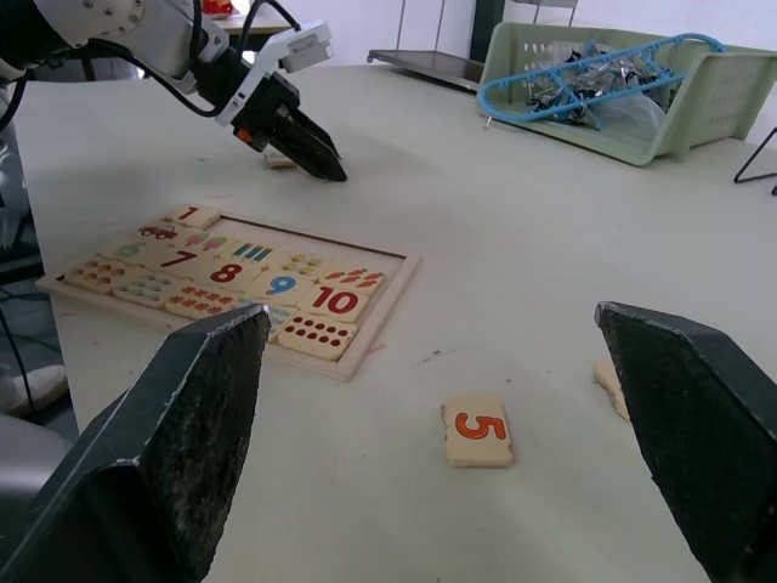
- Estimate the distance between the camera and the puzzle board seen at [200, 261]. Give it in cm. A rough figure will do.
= 30
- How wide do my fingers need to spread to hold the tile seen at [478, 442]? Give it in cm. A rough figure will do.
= 3
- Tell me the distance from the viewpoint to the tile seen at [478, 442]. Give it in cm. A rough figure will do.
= 20
